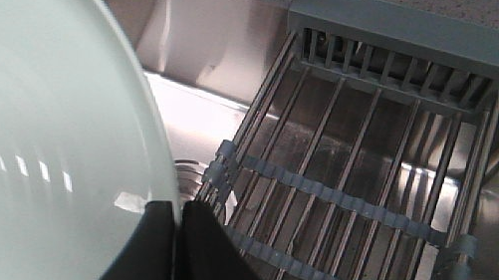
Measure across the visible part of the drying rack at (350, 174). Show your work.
True size ≈ 18.5 cm
Edges: (223, 143), (475, 206)
Size in pixels = √((475 - 223)² + (206 - 143)²) = 260 px
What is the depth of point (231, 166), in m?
0.40
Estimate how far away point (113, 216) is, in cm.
14.3
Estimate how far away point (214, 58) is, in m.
0.59
